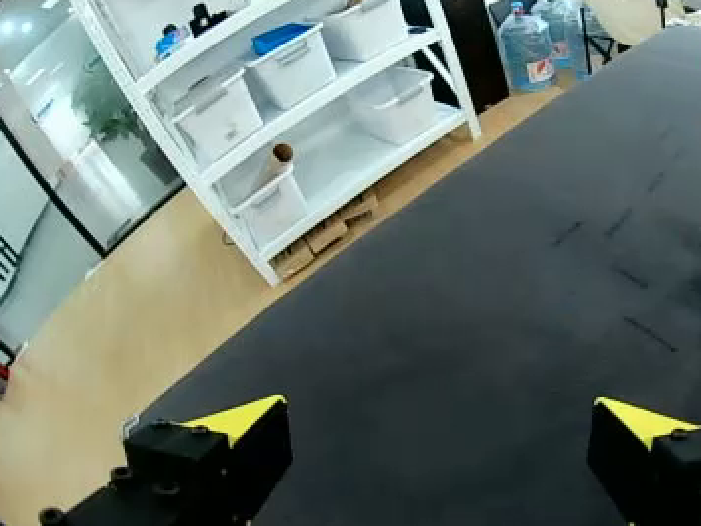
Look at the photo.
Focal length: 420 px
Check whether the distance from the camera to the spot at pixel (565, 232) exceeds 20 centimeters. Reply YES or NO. YES
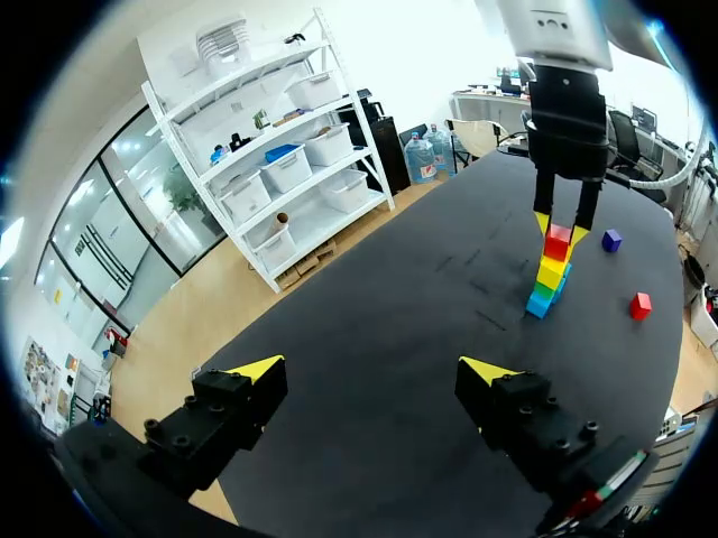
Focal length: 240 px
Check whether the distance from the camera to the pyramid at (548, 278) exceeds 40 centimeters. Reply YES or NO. NO
